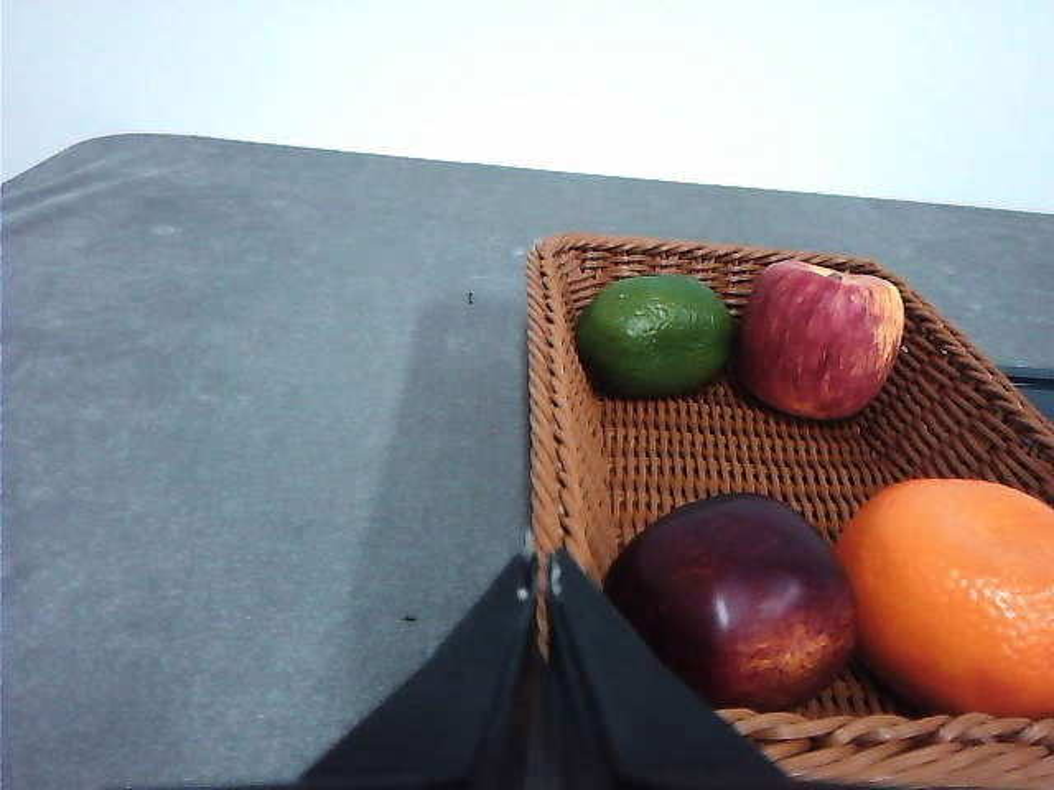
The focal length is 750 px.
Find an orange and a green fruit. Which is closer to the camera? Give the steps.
Orange: pixel (957, 593), depth ≈ 20.5 cm
Green fruit: pixel (656, 333), depth ≈ 33.7 cm
Comparison: 20.5 < 33.7
Answer: orange
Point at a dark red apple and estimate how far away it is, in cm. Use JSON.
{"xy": [738, 594], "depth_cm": 19.2}
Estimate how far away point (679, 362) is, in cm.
34.6
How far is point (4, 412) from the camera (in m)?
0.33
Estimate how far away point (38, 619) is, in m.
0.24
